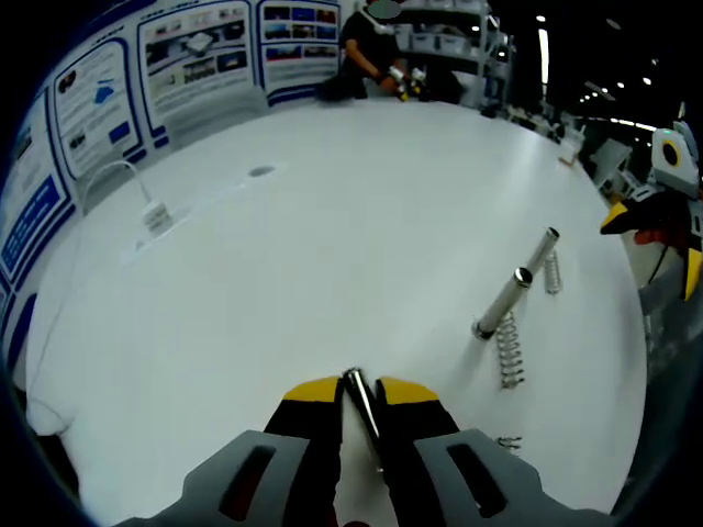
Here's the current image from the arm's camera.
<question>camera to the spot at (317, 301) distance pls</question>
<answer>Around 160 millimetres.</answer>
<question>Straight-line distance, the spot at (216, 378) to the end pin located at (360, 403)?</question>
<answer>Around 91 millimetres.</answer>
